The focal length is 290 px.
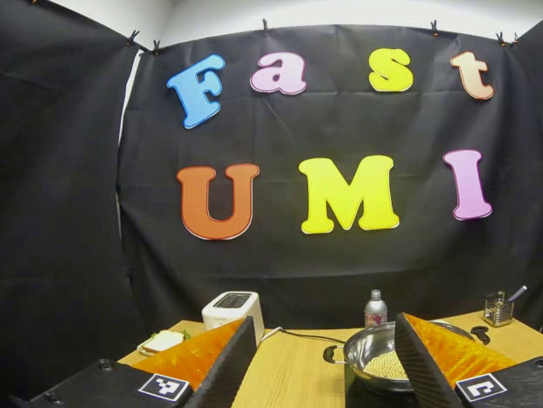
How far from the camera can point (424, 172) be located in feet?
2.914

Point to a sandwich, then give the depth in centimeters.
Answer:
(160, 341), 63.9 centimeters

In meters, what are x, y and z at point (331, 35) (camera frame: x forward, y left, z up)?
(1.035, -0.226, 0.868)

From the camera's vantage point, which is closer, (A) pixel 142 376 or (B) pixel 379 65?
(A) pixel 142 376

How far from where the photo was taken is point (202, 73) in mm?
1105

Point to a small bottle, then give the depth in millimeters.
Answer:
(375,309), 613 millimeters

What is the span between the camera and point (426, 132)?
2.964ft

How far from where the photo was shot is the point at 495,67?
808 mm

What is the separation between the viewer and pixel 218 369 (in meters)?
0.091

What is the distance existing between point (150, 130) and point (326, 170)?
0.763 meters

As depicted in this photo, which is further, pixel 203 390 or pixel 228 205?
pixel 228 205

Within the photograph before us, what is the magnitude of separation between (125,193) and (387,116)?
109.2 cm

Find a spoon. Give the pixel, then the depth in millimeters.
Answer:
[517, 293], 496 millimeters

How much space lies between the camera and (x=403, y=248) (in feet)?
2.848

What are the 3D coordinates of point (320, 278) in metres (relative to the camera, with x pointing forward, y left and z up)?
(0.912, -0.159, -0.290)

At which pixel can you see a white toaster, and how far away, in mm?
(232, 308), 674 mm

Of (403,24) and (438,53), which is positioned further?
(403,24)

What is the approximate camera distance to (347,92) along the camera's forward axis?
98.6 cm

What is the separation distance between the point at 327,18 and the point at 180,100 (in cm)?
86.3

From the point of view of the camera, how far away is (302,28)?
1.063 metres

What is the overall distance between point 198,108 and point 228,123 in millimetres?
172

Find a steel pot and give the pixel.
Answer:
(370, 350)
